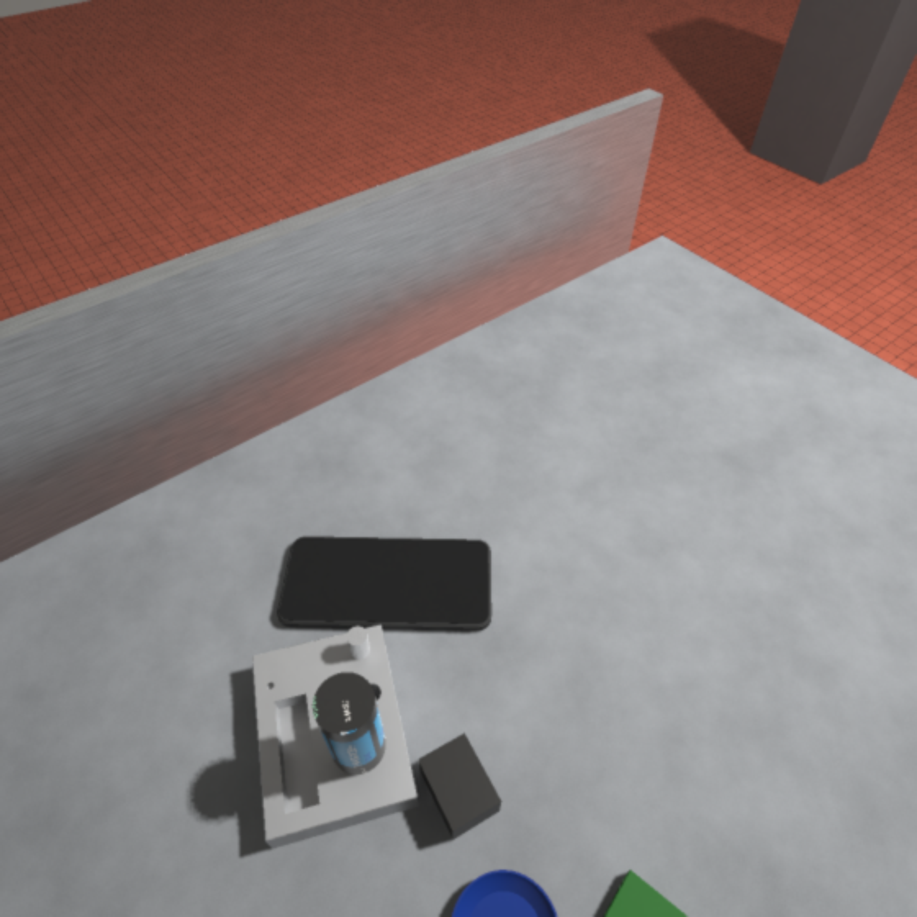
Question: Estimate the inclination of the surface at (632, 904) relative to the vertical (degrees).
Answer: 90

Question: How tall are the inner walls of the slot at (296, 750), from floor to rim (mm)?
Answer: 13

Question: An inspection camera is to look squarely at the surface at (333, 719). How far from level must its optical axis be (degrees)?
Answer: 90

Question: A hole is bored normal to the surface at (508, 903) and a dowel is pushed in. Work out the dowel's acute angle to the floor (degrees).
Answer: 90

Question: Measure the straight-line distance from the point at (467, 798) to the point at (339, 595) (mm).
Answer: 155

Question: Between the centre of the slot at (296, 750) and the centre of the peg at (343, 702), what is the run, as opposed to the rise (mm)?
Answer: 35

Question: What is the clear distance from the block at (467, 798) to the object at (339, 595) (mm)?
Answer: 72

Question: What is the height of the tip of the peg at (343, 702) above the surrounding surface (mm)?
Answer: 67

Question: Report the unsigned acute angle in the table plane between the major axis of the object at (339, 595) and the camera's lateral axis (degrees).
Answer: 1

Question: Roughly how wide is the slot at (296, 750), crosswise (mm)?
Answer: 19

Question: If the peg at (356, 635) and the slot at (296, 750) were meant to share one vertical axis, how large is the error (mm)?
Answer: 67

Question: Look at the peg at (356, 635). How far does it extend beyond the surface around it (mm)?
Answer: 20

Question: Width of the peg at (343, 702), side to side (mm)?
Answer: 31

